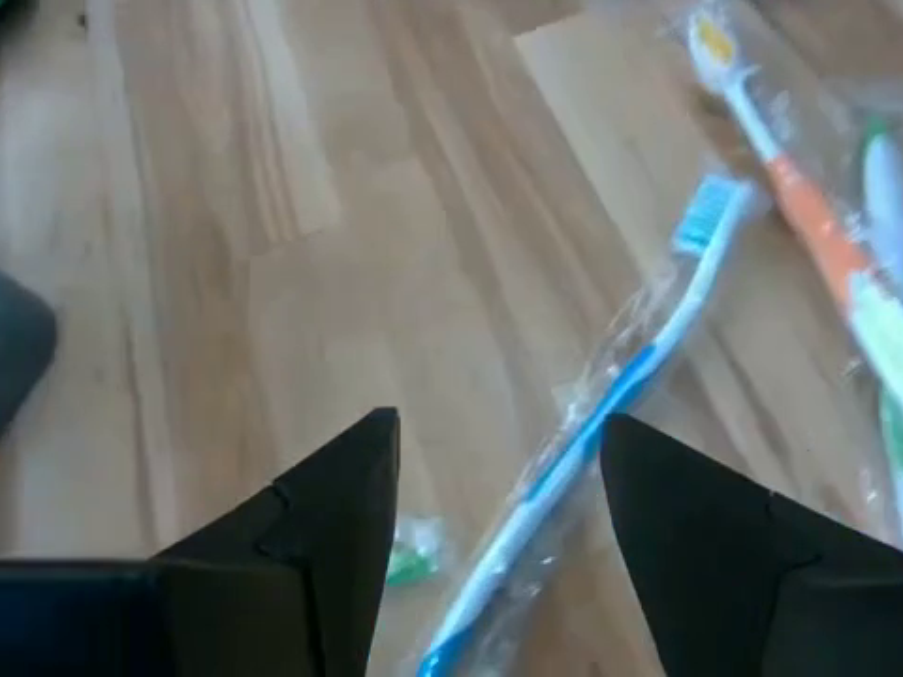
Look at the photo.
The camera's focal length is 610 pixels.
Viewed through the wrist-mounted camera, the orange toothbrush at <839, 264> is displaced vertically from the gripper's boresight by 0.6 inches up.
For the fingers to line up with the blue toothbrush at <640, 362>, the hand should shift 1.8 inches to the right.
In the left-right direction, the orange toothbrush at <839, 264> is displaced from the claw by 4.2 inches to the right.
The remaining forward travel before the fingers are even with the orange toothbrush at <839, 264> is 3.2 inches.
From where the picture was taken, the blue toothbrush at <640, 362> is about 7.1 inches away.
